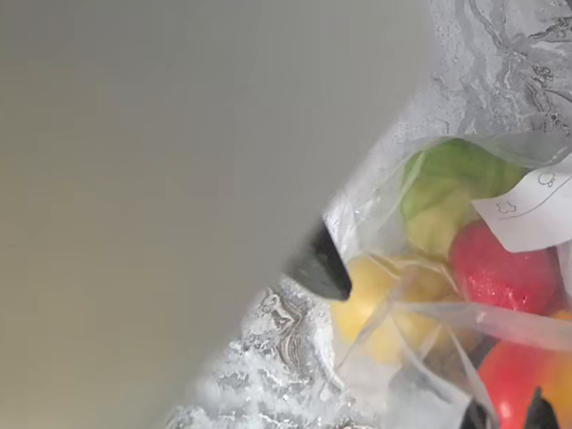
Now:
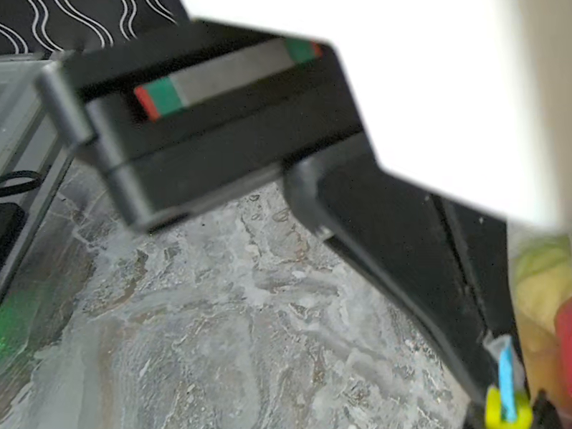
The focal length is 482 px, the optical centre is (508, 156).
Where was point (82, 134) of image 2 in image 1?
moved
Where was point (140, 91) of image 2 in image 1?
moved
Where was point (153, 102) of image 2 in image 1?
moved
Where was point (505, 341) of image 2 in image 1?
moved
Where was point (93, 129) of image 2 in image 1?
moved
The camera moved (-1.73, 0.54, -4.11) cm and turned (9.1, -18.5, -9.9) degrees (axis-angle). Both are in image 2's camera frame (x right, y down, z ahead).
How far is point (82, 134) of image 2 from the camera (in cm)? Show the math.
Same point in image 1: it moved, so can't triangulate
Depth by eye ≈ 8.2 cm
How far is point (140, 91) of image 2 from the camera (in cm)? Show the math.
Same point in image 1: it moved, so can't triangulate
Depth by eye ≈ 8.6 cm
